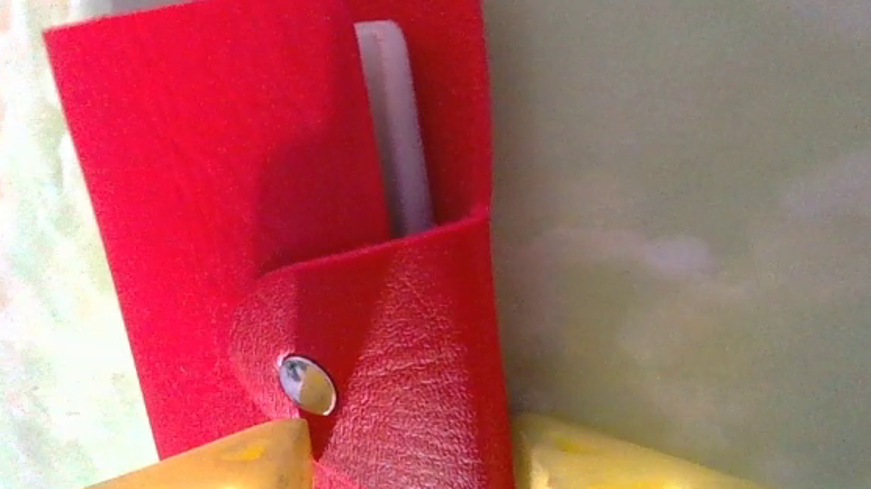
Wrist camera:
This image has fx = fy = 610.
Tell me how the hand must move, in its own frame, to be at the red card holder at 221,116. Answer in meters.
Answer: 0.03 meters to the left / 0.05 meters up / 0.02 meters forward.
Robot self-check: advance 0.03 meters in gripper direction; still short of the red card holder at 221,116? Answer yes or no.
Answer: No.
